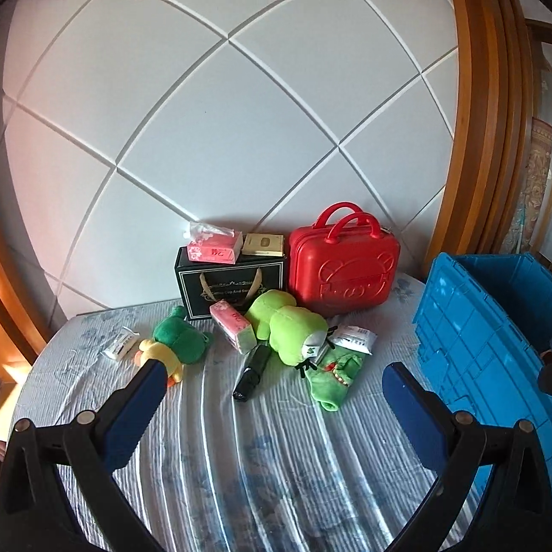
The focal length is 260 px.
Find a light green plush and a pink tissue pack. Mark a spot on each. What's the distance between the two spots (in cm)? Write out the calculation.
Light green plush: pixel (288, 327), depth ≈ 56.3 cm
Pink tissue pack: pixel (233, 325), depth ≈ 58.8 cm
Offset in the image plane ≈ 12.4 cm
Depth offset = 58.8 - 56.3 = 2.5 cm
Distance = sqrt(offset in the image plane^2 + depth offset^2) = sqrt(12.4^2 + 2.5^2) = 12.6 cm
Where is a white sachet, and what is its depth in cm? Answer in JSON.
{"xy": [352, 338], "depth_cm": 60.5}
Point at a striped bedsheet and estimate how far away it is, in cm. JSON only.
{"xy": [273, 459], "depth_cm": 42.0}
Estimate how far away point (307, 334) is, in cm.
54.6
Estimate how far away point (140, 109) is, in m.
0.456
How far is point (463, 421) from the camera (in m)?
0.062
